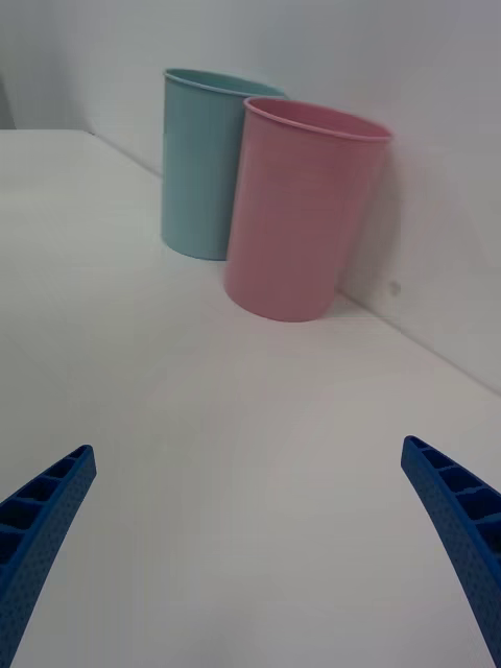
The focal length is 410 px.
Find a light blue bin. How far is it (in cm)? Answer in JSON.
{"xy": [198, 168], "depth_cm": 51.9}
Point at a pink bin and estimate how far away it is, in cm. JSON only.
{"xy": [299, 210], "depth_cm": 42.9}
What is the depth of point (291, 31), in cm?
52.5
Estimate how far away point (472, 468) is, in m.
0.38
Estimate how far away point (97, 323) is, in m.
0.45
